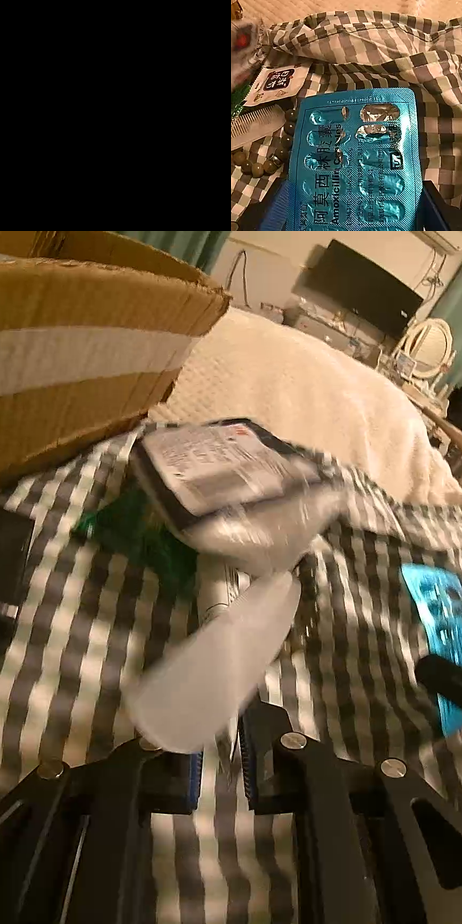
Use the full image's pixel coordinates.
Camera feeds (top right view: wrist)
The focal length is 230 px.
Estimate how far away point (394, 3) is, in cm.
26.1
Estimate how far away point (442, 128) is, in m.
0.14
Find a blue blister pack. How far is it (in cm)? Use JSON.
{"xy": [354, 178], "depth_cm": 10.9}
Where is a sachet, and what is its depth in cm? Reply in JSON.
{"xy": [279, 80], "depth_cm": 20.8}
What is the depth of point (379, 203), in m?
0.10
